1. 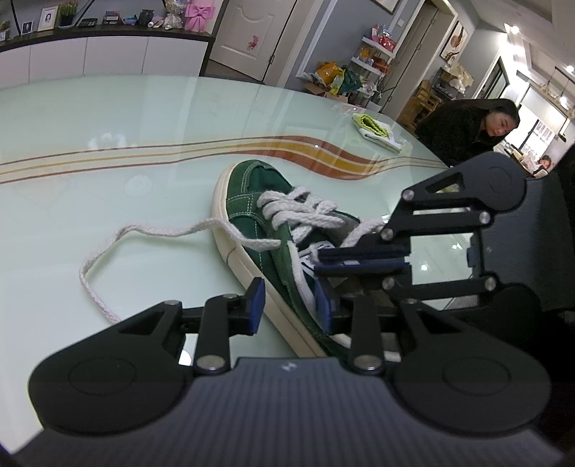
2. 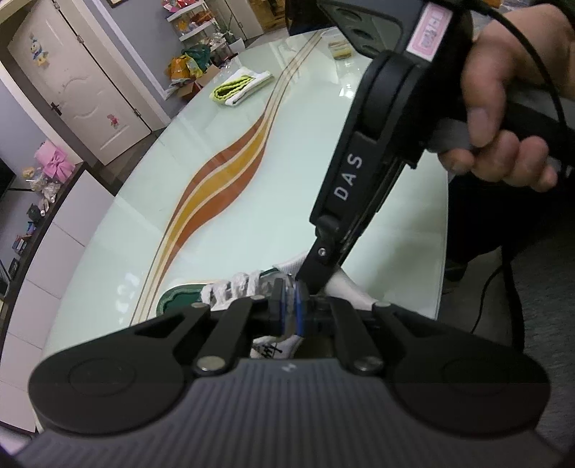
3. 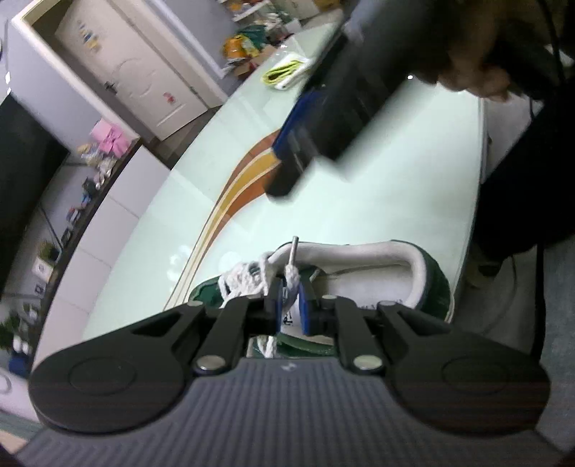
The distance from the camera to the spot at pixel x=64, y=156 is 48.3 in.
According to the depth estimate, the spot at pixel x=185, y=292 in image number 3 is 13.2 in from the camera.
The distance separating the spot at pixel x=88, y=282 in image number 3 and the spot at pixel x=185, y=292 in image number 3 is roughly 60.4 in.
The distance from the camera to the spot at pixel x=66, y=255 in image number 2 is 45.7 in.
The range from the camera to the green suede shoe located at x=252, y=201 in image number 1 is 9.0 in.
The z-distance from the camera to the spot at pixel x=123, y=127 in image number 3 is 58.0 in.
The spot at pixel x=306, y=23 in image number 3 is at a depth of 103.8 in.
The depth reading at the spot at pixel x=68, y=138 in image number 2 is 72.9 in.
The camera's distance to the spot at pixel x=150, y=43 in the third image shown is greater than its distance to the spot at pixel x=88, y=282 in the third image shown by 15.7 in.
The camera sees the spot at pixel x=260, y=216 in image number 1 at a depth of 8.8 in.
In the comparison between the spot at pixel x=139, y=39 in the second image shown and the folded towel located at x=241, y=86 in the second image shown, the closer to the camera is the folded towel located at x=241, y=86 in the second image shown.
